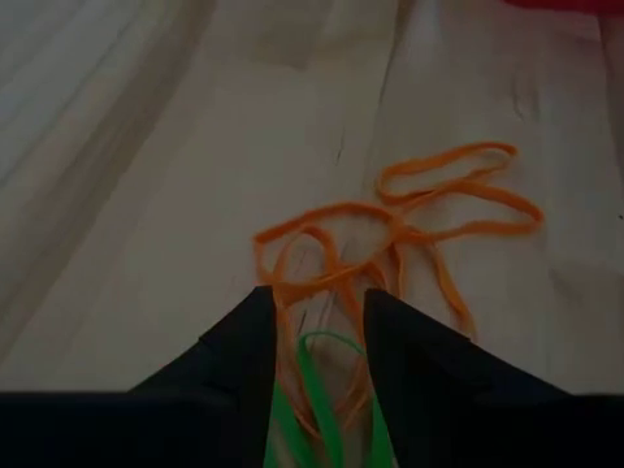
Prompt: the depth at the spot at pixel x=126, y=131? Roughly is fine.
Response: 21 centimeters or so.

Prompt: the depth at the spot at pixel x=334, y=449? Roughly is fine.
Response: 14 centimeters or so.

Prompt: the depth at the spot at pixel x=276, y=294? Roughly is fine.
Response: 17 centimeters or so.

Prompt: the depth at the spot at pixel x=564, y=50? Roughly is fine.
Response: 29 centimeters or so.

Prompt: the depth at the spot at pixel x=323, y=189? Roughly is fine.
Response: 21 centimeters or so.

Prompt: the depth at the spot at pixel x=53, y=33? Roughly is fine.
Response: 24 centimeters or so.

